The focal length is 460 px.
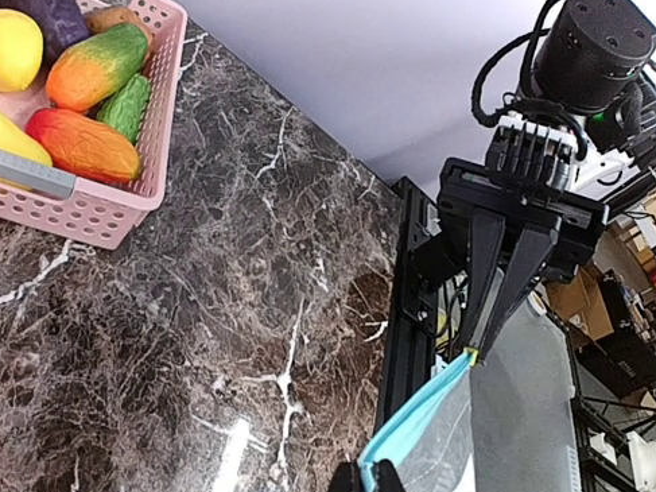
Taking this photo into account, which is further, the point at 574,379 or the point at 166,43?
the point at 574,379

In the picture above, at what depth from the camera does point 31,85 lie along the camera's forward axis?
0.36 metres

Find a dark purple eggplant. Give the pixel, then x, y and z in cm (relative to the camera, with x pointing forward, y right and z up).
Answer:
(45, 10), at (33.9, -26.9, 21.7)

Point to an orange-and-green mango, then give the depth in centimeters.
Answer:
(99, 62), 34.4 centimeters

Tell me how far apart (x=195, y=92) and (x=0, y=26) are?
0.871 feet

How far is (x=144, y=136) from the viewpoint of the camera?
0.39 meters

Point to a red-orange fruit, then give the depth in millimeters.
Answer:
(85, 144), 314 millimeters

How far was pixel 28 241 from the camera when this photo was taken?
0.996ft

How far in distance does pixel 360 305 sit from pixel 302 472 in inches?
8.63

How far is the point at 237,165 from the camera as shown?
20.33 inches

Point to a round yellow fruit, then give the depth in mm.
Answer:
[7,50], 304 mm

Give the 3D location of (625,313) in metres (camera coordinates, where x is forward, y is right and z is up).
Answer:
(3.060, 2.308, -0.542)

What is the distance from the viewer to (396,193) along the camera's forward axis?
77.4 cm

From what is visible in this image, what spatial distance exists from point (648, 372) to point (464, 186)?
13.267 ft

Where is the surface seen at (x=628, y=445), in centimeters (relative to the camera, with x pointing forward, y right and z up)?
(84.6, 68.8, -47.1)

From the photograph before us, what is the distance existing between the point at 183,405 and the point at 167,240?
0.15 m

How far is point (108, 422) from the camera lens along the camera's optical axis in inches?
11.05

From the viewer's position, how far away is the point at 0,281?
0.27 meters

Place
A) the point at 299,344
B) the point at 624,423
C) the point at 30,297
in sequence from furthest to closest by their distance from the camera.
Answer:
the point at 624,423 → the point at 299,344 → the point at 30,297

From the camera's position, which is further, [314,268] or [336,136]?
[336,136]

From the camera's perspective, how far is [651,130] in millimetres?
285
